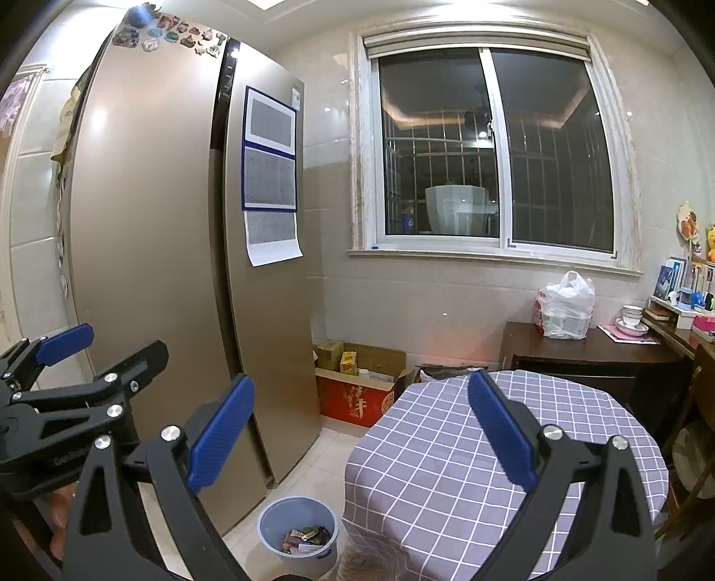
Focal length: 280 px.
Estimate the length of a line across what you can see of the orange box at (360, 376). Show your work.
Physical span ≈ 45.1 cm
Edge pixels: (353, 423), (366, 345)
Span in pixels = √((366 - 353)² + (423 - 345)²) = 79 px
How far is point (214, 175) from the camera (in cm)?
66.6
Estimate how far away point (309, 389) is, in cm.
123.1
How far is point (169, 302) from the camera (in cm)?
56.9
